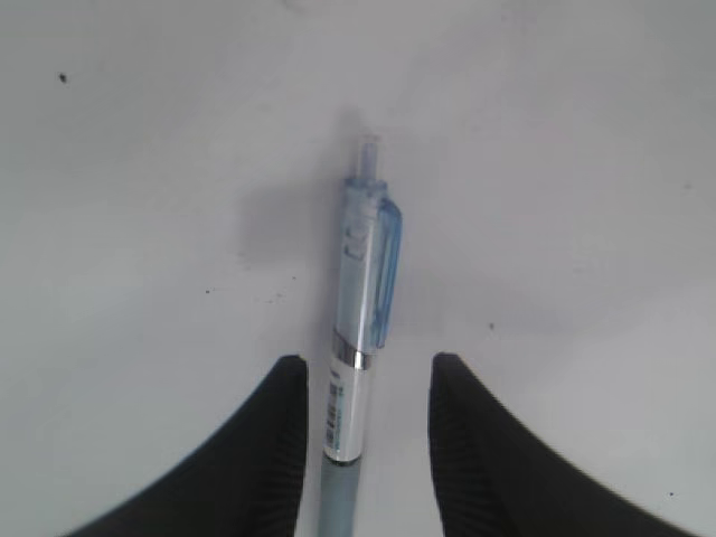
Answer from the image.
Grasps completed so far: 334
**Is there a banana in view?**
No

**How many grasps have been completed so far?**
334 grasps have been completed so far.

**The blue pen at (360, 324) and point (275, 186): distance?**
4.3 centimetres

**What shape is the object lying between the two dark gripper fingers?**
Long and thin

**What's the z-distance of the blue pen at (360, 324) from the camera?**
14.7 centimetres

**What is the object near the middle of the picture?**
A click pen

